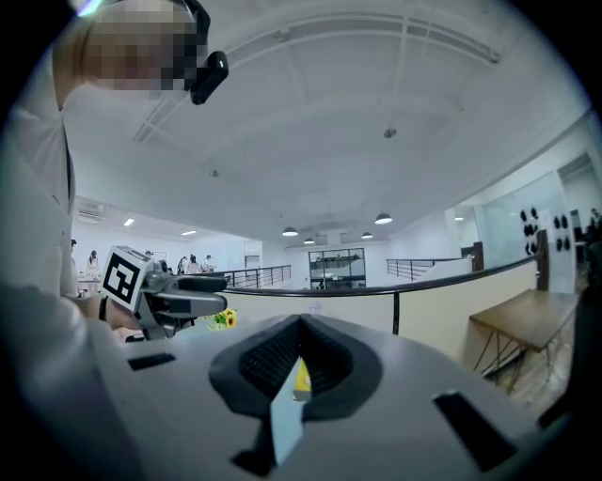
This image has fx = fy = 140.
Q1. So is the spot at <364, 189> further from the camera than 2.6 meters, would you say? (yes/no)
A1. yes

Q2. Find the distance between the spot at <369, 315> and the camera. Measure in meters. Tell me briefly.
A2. The camera is separated from the spot at <369, 315> by 0.792 meters.

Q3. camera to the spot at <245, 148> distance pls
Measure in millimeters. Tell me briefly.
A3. The spot at <245, 148> is at a depth of 2524 millimeters.

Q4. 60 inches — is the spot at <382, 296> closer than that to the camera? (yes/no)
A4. yes

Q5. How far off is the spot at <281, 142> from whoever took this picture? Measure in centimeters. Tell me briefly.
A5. The spot at <281, 142> sits 249.2 centimeters from the camera.

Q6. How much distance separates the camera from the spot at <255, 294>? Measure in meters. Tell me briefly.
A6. The spot at <255, 294> lies at roughly 1.021 meters from the camera.

